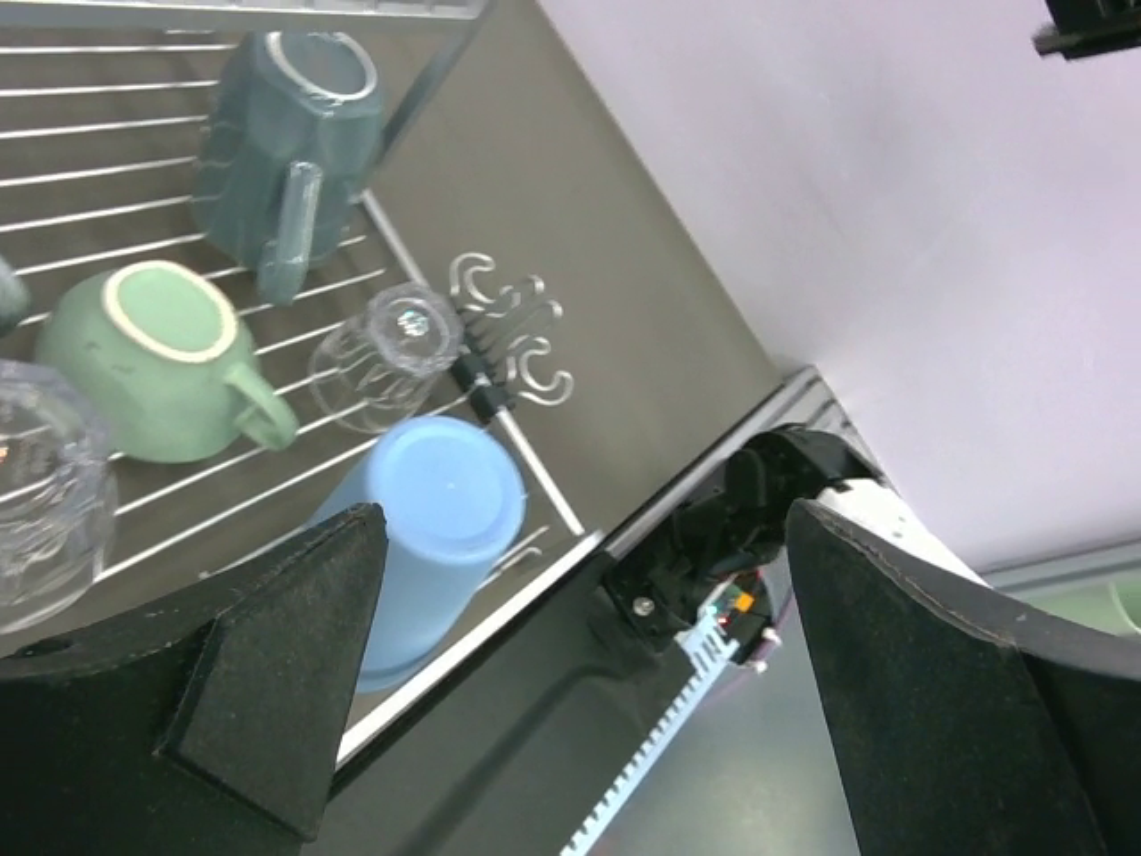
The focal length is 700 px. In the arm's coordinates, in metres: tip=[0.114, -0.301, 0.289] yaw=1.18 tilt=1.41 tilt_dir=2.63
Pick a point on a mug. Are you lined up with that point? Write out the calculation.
Mug: pixel (145, 337)
Spot straight below the gripper: (264, 681)
Offset right in the picture ≈ -0.095 m
Offset up in the picture ≈ 0.108 m
Picture right, in the arm's axes = (cos(yaw), sin(yaw)) = (cos(1.18), sin(1.18)) = (0.381, 0.925)
Picture up, in the arm's axes = (-sin(yaw), cos(yaw)) = (-0.925, 0.381)
Move = offset right × picture right + offset up × picture up = -0.095 × (0.381, 0.925) + 0.108 × (-0.925, 0.381) = (-0.136, -0.047) m
New position = tip + move = (0.114, -0.301) + (-0.136, -0.047) = (-0.022, -0.348) m
Length of the move = √((-0.136)² + (-0.047)²) = 0.144 m
Lined up (within 0.02 m)? 0.144 ≥ 0.02, so no
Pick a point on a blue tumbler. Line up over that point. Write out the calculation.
Blue tumbler: pixel (446, 482)
Spot straight below the gripper: (264, 681)
Offset right in the picture ≈ 0.010 m
Offset up in the picture ≈ 0.049 m
Picture right, in the arm's axes = (cos(yaw), sin(yaw)) = (cos(1.18), sin(1.18)) = (0.381, 0.925)
Picture up, in the arm's axes = (-sin(yaw), cos(yaw)) = (-0.925, 0.381)
Move = offset right × picture right + offset up × picture up = 0.010 × (0.381, 0.925) + 0.049 × (-0.925, 0.381) = (-0.042, 0.028) m
New position = tip + move = (0.114, -0.301) + (-0.042, 0.028) = (0.072, -0.273) m
Length of the move = √((-0.042)² + 0.028²) = 0.050 m
Already lined up (within 0.02 m)? 0.050 ≥ 0.02, so no
